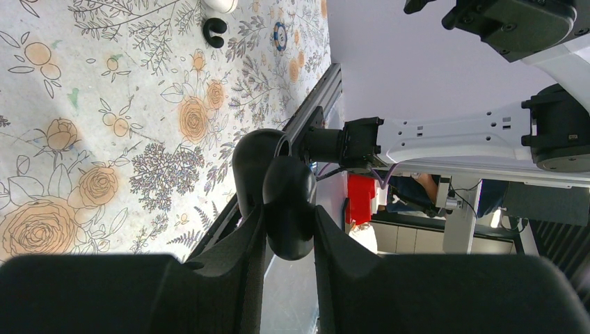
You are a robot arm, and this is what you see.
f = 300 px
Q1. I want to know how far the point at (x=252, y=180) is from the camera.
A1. In camera coordinates, the point at (x=252, y=180) has a depth of 13.9 centimeters.

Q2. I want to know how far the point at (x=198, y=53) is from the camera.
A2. In camera coordinates, the point at (x=198, y=53) has a depth of 27.7 centimeters.

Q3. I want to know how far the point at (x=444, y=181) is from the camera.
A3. In camera coordinates, the point at (x=444, y=181) has a depth of 103.4 centimeters.

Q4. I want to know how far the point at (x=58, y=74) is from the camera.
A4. In camera coordinates, the point at (x=58, y=74) has a depth of 16.9 centimeters.

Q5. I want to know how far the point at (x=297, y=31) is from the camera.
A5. In camera coordinates, the point at (x=297, y=31) has a depth of 49.1 centimeters.

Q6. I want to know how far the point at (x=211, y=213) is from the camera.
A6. In camera coordinates, the point at (x=211, y=213) has a depth of 31.6 centimeters.

